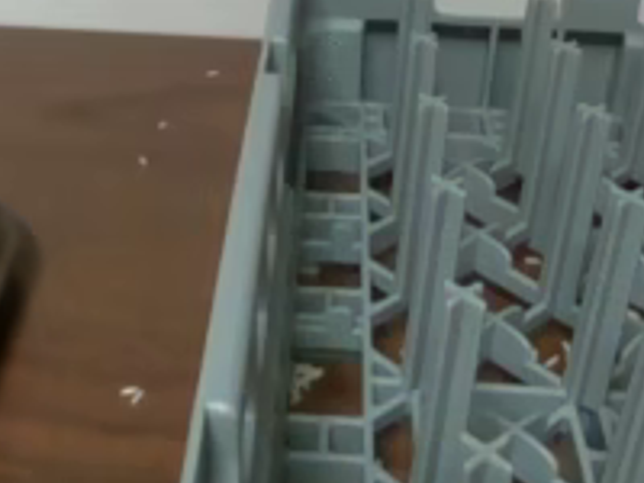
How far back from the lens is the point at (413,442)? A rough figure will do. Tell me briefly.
I'd say 33 cm.

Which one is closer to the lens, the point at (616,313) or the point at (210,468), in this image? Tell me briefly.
That would be the point at (210,468).

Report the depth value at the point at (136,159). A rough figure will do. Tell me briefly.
Maybe 48 cm.

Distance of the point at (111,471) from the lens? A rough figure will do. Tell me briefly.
The camera is 32 cm from the point at (111,471).

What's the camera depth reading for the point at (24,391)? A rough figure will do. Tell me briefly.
35 cm.

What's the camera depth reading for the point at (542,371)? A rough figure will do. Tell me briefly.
The camera is 36 cm from the point at (542,371).

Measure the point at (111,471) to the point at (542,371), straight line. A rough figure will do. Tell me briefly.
Close to 15 cm.

